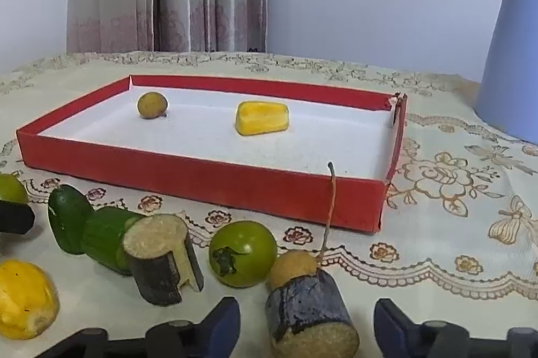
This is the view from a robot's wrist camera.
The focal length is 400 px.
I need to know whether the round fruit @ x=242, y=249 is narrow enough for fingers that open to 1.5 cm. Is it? no
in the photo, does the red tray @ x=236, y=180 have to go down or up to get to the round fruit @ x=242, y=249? down
